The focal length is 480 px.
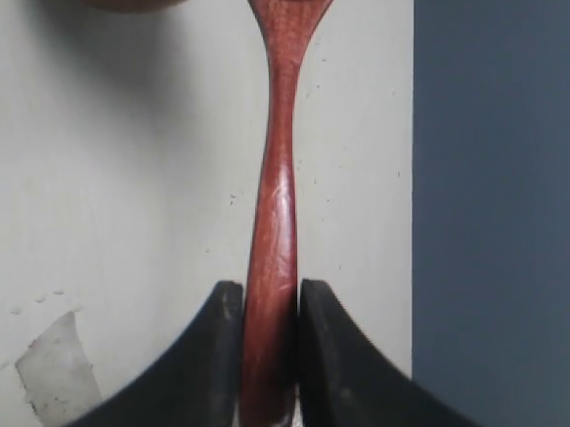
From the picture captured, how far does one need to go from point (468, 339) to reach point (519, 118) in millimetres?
221

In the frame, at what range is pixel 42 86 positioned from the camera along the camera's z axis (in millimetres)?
201

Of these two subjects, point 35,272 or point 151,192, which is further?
point 151,192

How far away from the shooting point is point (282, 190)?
11.2 centimetres

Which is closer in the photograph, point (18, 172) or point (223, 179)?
point (18, 172)

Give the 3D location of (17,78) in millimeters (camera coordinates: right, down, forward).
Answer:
(-109, -55, 193)

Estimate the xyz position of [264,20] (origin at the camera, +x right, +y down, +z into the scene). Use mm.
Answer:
(-6, -53, 130)

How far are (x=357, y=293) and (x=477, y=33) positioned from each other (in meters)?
0.25

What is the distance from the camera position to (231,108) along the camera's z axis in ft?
0.93

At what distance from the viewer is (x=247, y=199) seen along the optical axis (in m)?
0.31

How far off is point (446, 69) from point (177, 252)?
0.31 metres

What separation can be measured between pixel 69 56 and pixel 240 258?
156 millimetres

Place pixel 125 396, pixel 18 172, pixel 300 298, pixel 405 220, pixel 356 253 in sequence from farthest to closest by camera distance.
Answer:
pixel 405 220 > pixel 356 253 > pixel 18 172 > pixel 300 298 > pixel 125 396

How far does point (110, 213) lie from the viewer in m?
0.24

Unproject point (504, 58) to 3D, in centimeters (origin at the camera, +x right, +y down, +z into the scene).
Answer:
(18.8, -13.3, 41.3)

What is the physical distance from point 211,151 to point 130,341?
0.11 metres

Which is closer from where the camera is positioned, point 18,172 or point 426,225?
point 18,172

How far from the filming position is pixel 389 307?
485 millimetres

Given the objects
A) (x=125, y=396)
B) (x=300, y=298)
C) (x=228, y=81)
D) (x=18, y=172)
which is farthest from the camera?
(x=228, y=81)

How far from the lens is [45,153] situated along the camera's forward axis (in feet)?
0.68

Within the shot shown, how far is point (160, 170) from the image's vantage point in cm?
25.4

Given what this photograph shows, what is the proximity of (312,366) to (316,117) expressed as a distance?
274 millimetres

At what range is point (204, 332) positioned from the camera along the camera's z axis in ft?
0.30
